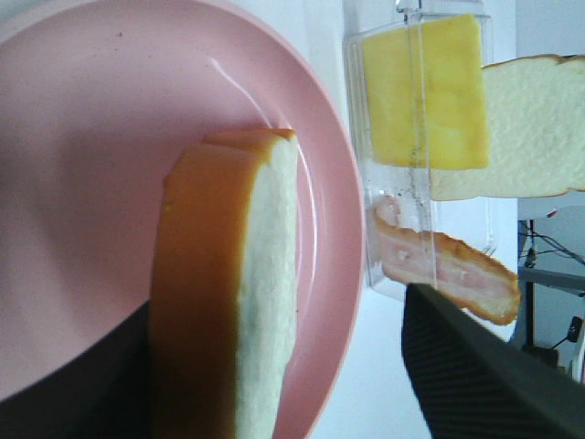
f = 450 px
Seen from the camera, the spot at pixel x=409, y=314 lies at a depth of 4.5 inches.
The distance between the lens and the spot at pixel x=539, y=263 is 131.3 inches.
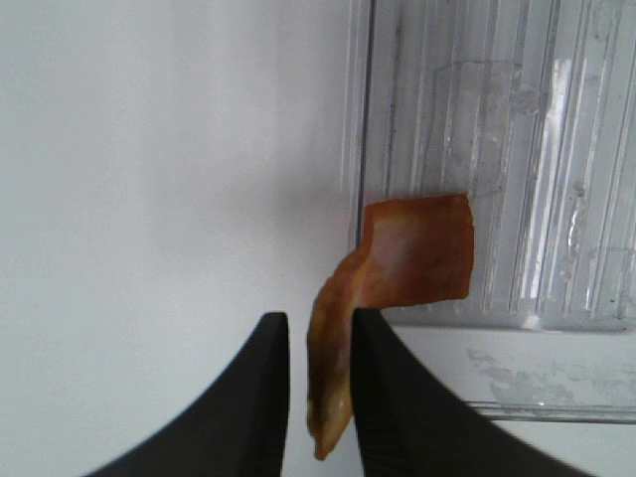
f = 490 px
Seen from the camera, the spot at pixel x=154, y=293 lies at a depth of 7.9 inches.
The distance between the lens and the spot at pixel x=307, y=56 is 7.1 inches.
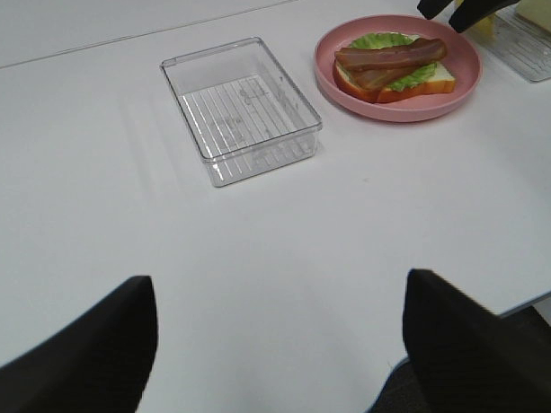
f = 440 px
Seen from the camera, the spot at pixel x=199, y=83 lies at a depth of 22.6 inches.
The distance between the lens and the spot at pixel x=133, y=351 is 4.1 inches.
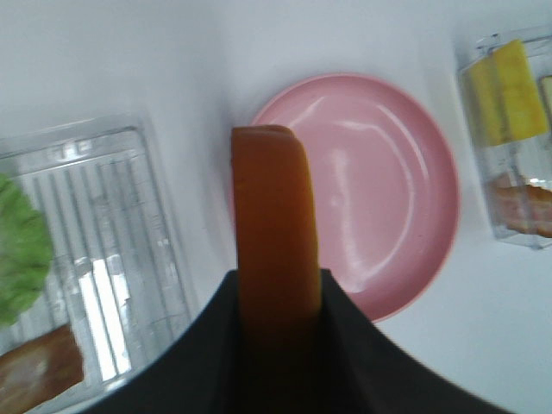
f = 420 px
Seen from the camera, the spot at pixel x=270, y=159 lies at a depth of 3.8 inches.
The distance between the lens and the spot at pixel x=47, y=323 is 12.4 inches.
